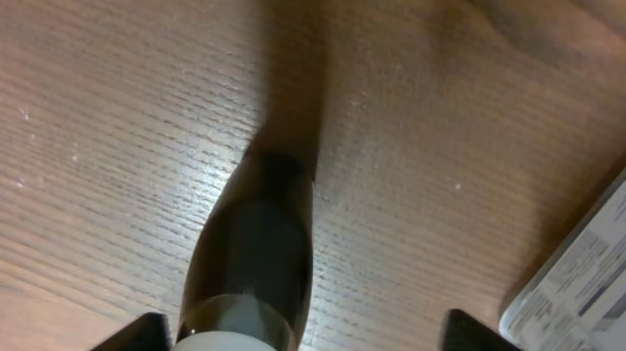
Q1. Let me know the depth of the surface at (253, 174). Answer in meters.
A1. 0.135 meters

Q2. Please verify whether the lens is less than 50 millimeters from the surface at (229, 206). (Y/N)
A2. N

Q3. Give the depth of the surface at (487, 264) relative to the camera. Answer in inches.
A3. 7.1 inches

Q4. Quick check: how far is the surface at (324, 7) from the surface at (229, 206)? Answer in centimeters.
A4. 8.0 centimeters

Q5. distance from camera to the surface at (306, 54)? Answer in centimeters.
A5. 14.7 centimeters

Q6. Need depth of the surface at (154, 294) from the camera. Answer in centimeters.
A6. 18.3 centimeters

